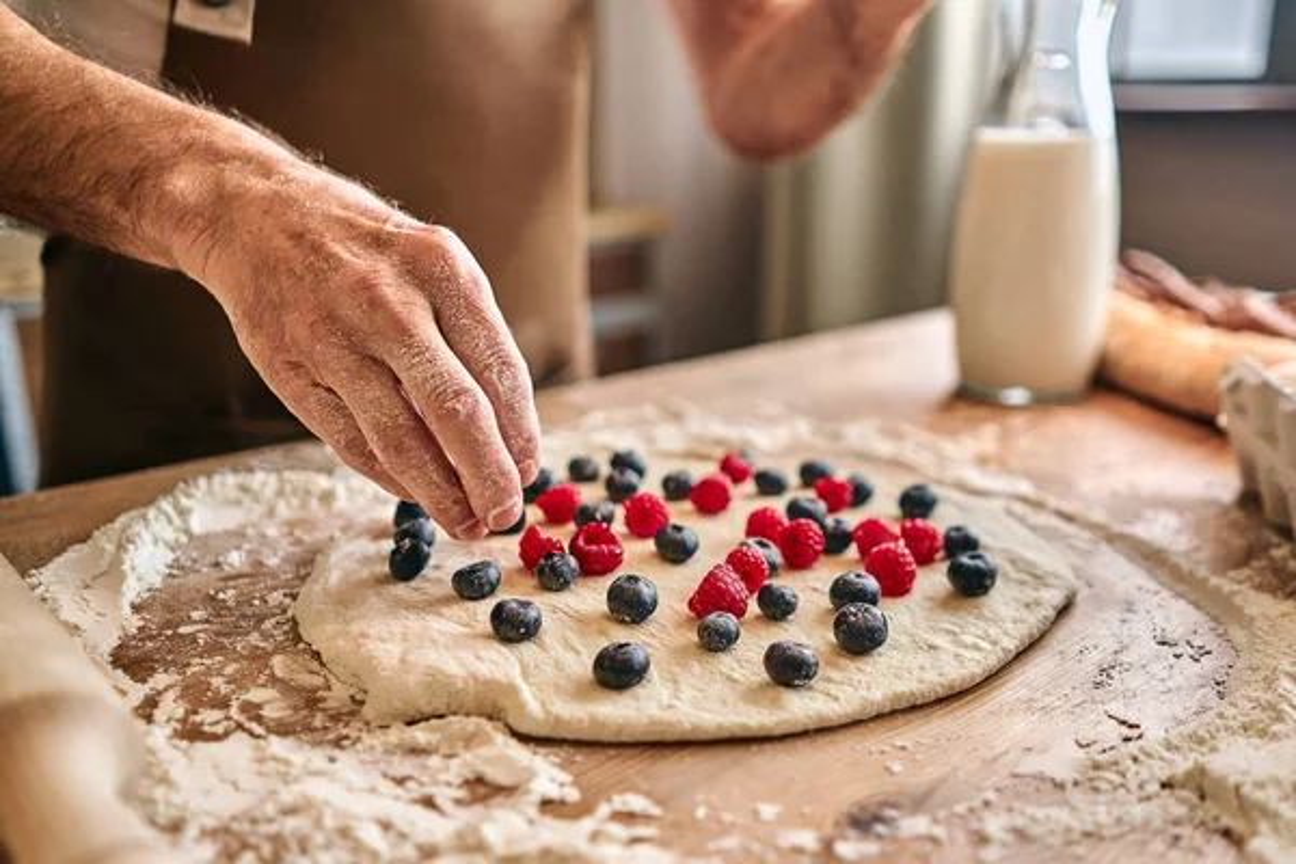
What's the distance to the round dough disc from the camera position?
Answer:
Approx. 23.2in
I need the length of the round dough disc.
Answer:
Approx. 10.0in
